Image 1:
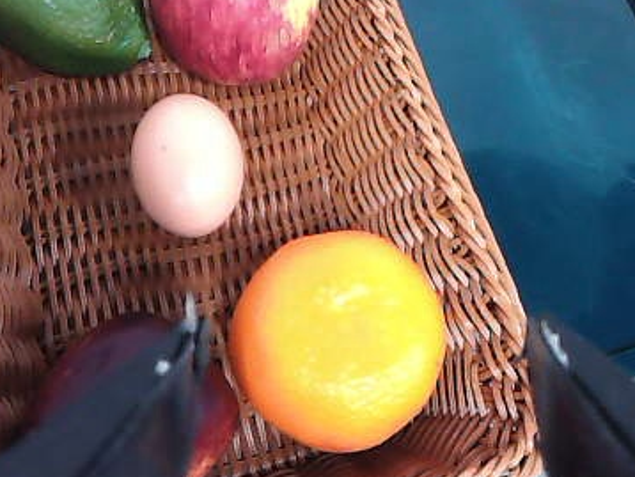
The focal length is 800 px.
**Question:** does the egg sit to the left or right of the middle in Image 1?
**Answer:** Left.

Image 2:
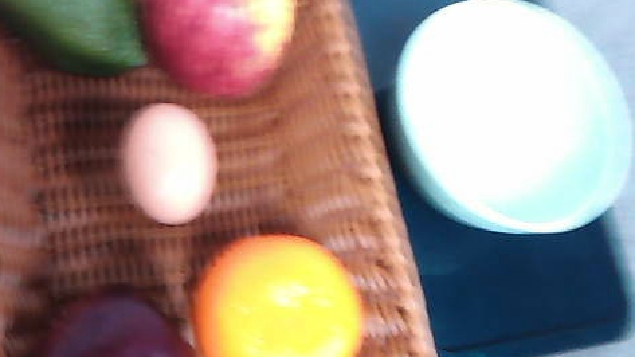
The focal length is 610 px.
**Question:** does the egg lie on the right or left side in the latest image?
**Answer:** Left.

